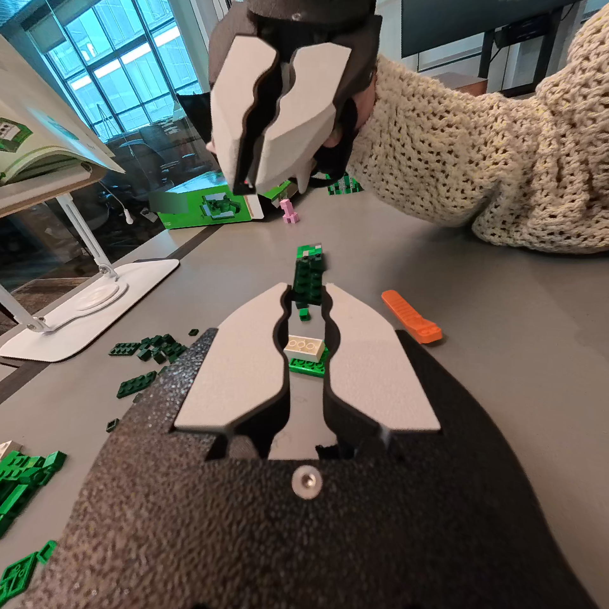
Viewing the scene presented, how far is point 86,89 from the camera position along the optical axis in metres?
4.487

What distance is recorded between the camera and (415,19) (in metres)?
2.018

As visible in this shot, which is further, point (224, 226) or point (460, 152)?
point (224, 226)

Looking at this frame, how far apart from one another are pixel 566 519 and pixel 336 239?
330 mm

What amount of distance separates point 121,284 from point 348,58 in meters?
0.438

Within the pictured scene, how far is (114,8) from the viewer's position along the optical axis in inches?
144.33

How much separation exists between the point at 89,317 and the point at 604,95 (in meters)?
0.561

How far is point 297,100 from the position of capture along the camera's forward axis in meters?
0.123

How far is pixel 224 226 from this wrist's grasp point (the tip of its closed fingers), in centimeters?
46.8

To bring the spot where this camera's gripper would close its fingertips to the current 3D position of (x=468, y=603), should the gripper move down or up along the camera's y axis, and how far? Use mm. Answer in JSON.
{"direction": "down", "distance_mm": 52}

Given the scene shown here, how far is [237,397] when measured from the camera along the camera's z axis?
7.0 centimetres

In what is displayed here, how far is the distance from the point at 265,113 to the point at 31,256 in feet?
14.822

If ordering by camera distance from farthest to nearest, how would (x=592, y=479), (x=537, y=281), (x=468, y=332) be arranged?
1. (x=537, y=281)
2. (x=468, y=332)
3. (x=592, y=479)

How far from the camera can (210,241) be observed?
496mm

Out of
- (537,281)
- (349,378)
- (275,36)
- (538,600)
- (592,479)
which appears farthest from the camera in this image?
(537,281)

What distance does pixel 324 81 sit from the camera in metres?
0.127

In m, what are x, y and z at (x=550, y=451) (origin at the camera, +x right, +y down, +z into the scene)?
(0.125, 0.075, 0.130)

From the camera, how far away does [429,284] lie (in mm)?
249

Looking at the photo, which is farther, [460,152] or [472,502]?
[460,152]

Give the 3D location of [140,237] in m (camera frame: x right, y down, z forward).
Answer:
(-1.967, -0.804, 3.061)

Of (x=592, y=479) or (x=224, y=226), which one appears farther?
(x=224, y=226)

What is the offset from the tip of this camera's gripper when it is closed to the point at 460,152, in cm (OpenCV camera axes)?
(13.7, -12.5, 8.1)

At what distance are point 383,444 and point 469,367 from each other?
0.150 metres

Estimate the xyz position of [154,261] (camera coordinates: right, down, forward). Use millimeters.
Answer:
(-278, -80, 475)

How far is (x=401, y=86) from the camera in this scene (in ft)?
0.683

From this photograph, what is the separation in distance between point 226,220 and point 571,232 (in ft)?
1.732

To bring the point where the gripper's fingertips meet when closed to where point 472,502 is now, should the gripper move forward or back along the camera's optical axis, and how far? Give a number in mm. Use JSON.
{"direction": "back", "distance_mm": 94}
